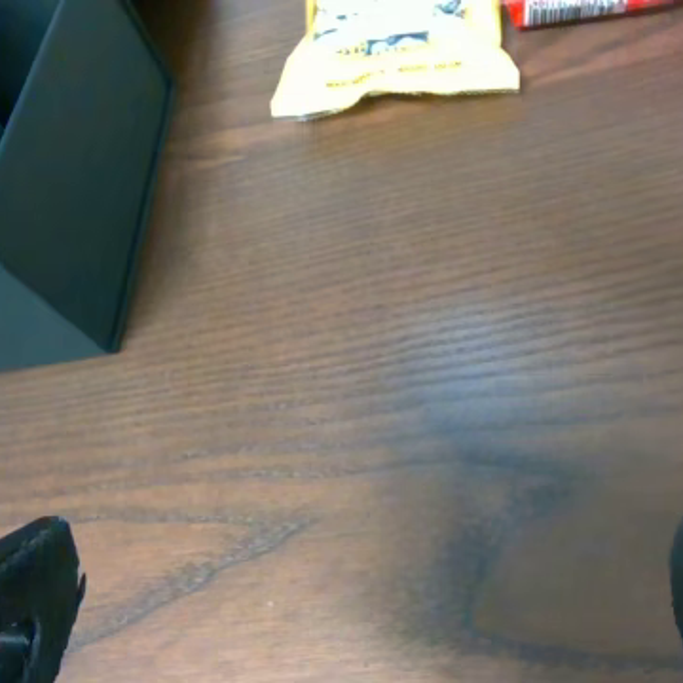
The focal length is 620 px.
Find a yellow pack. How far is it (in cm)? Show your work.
Position in the image: (384, 46)
Endpoints: (289, 58), (509, 58)
Apparent span = 509 - 289 = 220 px
Actual span: about 10.1 cm
Depth = focal length * actual span / apparent span = 620 * 10.1 / 220 = 28.5 cm
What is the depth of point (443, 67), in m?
0.270
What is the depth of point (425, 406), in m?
0.208
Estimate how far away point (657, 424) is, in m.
0.186
